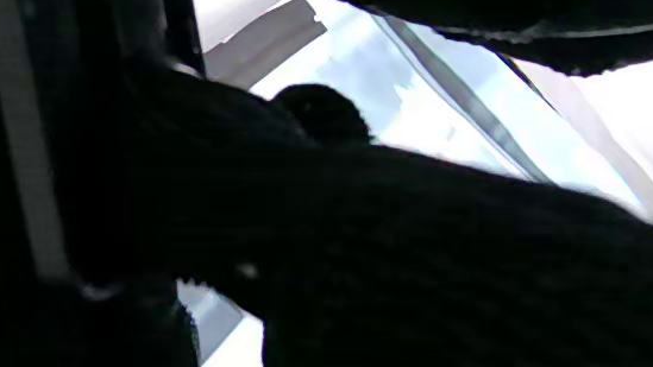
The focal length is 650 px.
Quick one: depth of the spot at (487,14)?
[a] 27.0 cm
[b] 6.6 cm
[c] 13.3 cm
[c]
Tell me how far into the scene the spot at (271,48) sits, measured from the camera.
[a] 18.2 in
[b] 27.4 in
[b]
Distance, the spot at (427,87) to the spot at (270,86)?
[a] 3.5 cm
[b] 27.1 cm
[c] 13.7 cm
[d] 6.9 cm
[b]
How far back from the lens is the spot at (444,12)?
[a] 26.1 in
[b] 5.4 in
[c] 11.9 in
[b]
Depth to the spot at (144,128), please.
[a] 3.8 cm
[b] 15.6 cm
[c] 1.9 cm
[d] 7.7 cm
[d]
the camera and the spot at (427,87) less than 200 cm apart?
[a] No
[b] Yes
[b]
